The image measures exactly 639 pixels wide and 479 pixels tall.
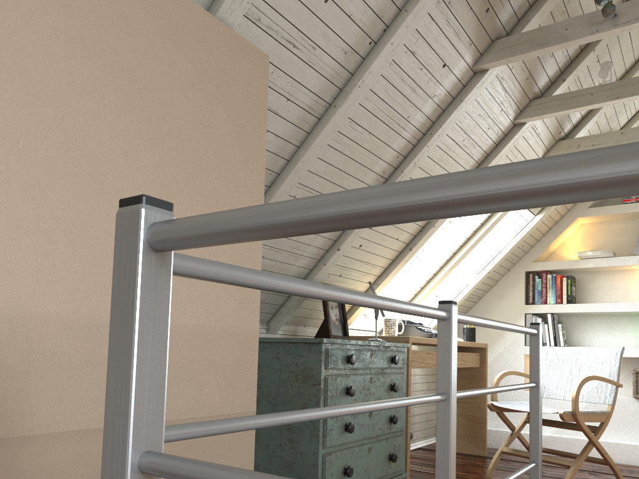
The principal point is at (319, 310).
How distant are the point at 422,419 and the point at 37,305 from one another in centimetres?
369

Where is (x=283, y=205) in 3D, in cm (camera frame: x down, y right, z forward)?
(-7, -2, 34)

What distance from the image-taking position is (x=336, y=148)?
6.93ft

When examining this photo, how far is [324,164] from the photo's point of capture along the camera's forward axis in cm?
214

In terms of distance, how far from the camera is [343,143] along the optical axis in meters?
2.12

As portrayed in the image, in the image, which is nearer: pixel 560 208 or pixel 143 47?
pixel 143 47

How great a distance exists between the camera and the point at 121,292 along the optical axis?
41 cm

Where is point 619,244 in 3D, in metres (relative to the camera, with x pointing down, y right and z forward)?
(-0.50, 2.26, 4.14)

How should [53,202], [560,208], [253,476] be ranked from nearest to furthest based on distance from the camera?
[253,476], [53,202], [560,208]

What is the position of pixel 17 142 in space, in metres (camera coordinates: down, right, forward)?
(-0.30, -0.53, 0.97)

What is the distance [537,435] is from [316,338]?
2.91ft

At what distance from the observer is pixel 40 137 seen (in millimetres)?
1005

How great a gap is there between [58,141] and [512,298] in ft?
12.8

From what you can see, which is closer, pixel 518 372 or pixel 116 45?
pixel 116 45

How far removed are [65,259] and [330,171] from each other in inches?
53.0

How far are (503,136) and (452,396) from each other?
2.06m

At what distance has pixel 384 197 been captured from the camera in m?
0.30

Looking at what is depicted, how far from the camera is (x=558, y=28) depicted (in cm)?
204

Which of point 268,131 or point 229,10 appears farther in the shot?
point 268,131

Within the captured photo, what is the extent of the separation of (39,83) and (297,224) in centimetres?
91

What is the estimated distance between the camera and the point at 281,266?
8.14ft

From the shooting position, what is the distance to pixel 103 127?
1.11m

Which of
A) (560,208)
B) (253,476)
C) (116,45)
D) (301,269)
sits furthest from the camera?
(560,208)
